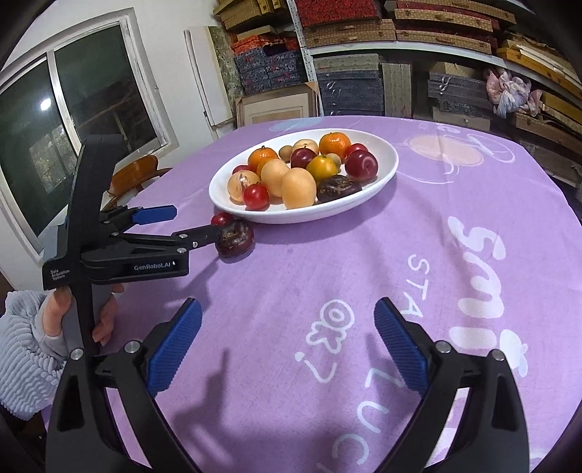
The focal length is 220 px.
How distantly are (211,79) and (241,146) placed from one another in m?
1.220

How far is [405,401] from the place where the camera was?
9.6 centimetres

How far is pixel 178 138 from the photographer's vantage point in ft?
4.089

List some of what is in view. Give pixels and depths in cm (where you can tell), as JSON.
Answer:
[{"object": "plate", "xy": [382, 174]}, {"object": "dark fruit", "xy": [236, 238], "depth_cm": 21.6}, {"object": "tomato", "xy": [222, 219], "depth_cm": 24.5}]

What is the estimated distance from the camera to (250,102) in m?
1.357

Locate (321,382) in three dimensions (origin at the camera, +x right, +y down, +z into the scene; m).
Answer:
(0.021, 0.091, 0.121)

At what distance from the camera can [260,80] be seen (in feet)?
4.377

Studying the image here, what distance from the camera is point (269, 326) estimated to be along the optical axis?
0.528ft

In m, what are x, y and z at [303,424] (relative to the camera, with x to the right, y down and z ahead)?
(0.010, 0.112, 0.102)

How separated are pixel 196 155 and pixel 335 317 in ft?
2.055

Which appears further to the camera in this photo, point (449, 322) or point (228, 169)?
point (228, 169)

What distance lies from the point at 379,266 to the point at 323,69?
1375 mm

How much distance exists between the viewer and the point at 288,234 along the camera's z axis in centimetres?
23.4

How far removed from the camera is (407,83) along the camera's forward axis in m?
0.870

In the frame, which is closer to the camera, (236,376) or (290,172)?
(236,376)

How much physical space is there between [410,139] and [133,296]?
1.752ft

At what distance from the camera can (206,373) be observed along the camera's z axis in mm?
138

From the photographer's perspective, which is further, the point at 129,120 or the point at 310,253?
the point at 129,120
